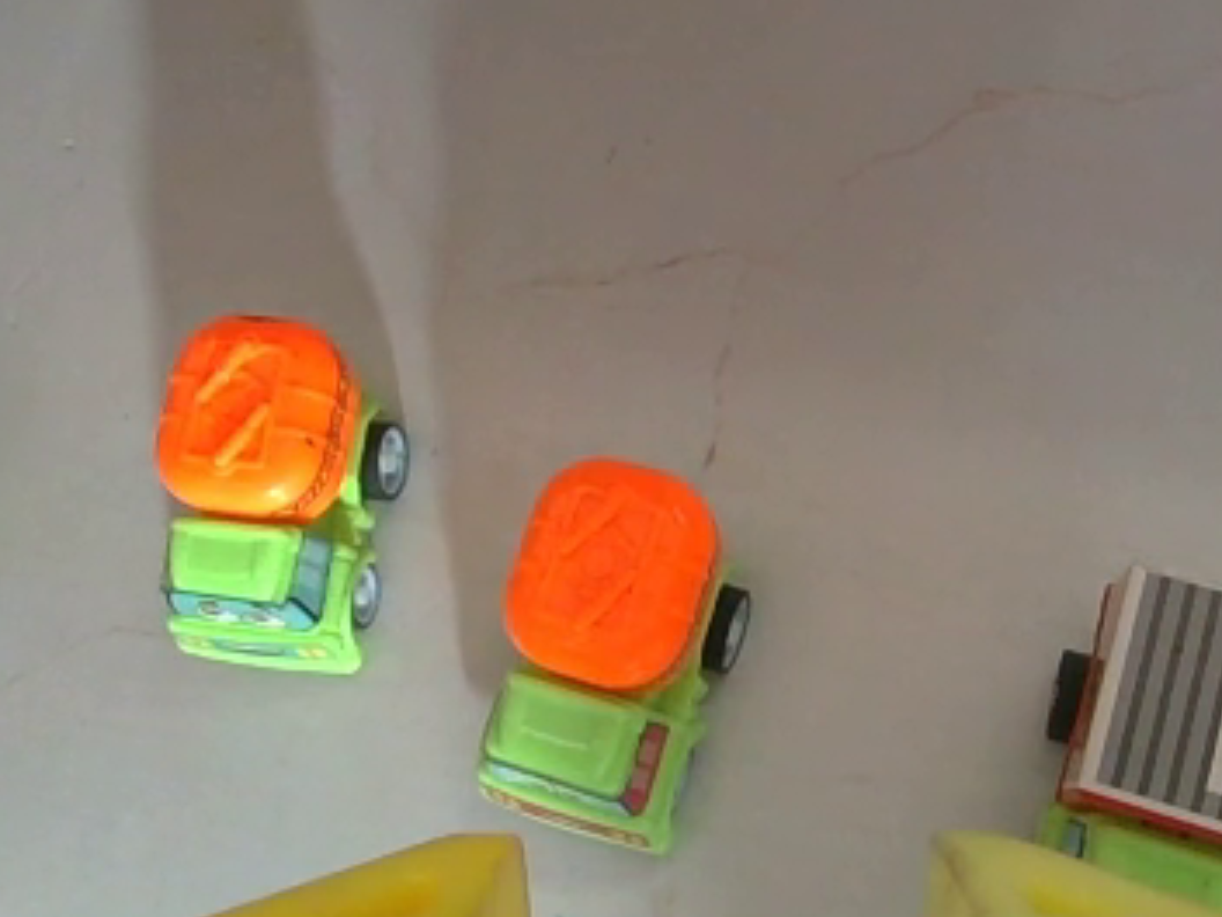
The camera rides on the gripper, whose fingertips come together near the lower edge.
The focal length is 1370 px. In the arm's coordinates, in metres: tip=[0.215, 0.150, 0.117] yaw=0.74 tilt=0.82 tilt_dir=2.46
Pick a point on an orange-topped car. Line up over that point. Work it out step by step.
Orange-topped car: pixel (626, 620)
Going straight down, the gripper lands at: (841, 899)
Error right in the picture ~ -0.023 m
Error up in the picture ~ 0.034 m
Picture right, in the arm's axes = (cos(yaw), sin(yaw)) = (cos(0.74), sin(0.74)) = (0.738, 0.674)
Picture up, in the arm's axes = (-sin(yaw), cos(yaw)) = (-0.674, 0.738)
Move = error right * picture right + error up * picture up = -0.023 * (0.738, 0.674) + 0.034 * (-0.674, 0.738) = (-0.040, 0.010) m
Target = tip + move = (0.215, 0.150) + (-0.040, 0.010) = (0.175, 0.160) m
Distance to move = sqrt((-0.040)**2 + 0.010**2) = 0.041 m
Lined up before moving (within 0.02 m)? 0.041 >= 0.02, so no
